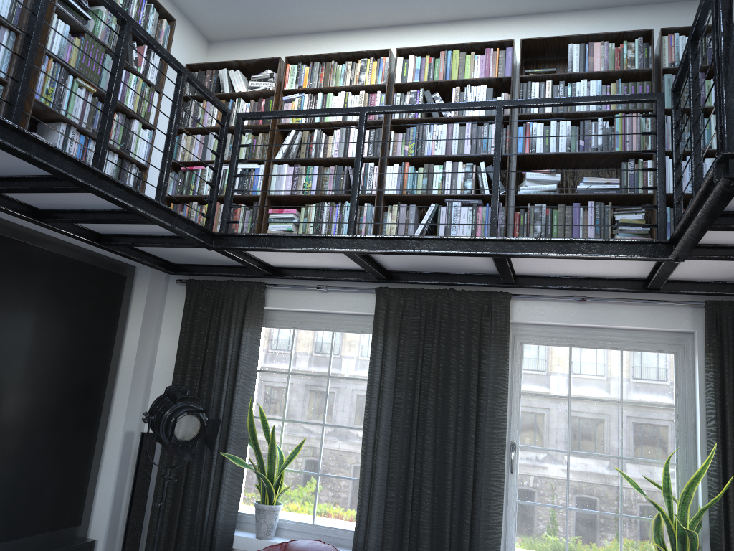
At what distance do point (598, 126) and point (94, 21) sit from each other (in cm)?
325

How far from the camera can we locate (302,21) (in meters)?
5.16

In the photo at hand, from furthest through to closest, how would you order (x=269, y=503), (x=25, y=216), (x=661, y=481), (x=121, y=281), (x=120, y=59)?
1. (x=121, y=281)
2. (x=269, y=503)
3. (x=661, y=481)
4. (x=25, y=216)
5. (x=120, y=59)

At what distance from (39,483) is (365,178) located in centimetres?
292

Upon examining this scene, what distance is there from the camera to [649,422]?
4.01 meters

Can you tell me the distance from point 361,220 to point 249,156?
42.8 inches

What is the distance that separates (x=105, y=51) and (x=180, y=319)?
2.06 metres

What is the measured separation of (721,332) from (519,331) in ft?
3.98

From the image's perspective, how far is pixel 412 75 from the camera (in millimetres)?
4653

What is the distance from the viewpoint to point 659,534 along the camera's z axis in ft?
12.2

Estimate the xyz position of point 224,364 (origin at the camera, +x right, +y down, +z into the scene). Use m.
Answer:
(-1.05, 0.84, 4.67)

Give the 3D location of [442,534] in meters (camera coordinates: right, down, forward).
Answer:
(0.47, 1.77, 3.94)

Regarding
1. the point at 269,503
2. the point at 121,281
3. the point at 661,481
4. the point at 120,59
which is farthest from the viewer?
the point at 121,281

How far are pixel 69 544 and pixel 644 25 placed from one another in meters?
5.32

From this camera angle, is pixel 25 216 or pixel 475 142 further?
pixel 475 142

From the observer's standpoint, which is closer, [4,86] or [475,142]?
[4,86]

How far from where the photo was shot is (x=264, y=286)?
475cm

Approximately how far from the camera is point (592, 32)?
4.62 metres

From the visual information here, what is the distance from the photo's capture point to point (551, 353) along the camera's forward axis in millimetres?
4285

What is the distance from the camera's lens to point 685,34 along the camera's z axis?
4.21 m

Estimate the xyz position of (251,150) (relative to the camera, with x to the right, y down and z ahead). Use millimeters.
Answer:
(-892, -768, 4895)

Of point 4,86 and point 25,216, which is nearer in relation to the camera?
point 4,86

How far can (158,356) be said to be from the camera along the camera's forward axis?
4.97 meters
